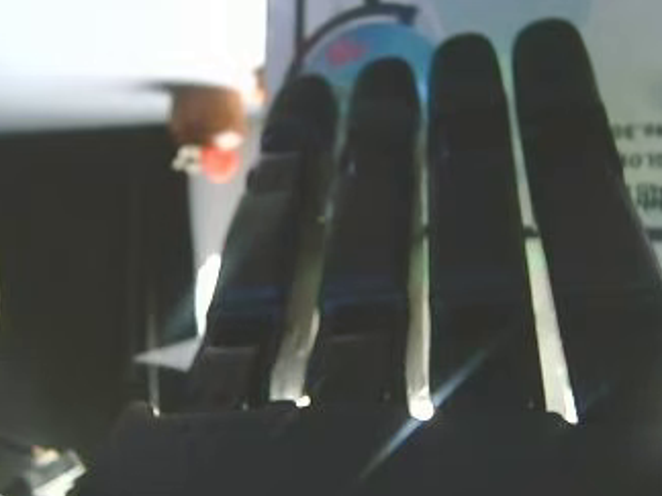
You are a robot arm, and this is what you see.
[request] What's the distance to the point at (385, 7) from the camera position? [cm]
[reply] 22 cm
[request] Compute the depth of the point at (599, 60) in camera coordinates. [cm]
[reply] 20 cm
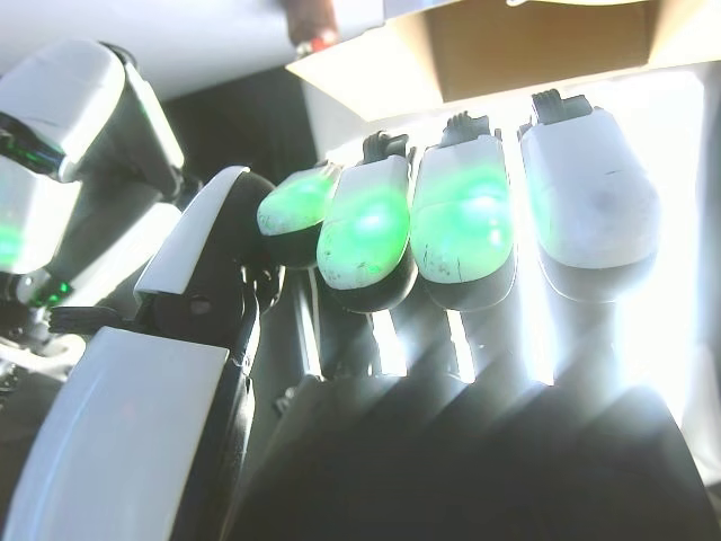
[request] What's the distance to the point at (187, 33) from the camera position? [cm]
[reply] 38 cm
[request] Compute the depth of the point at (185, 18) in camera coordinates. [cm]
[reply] 36 cm
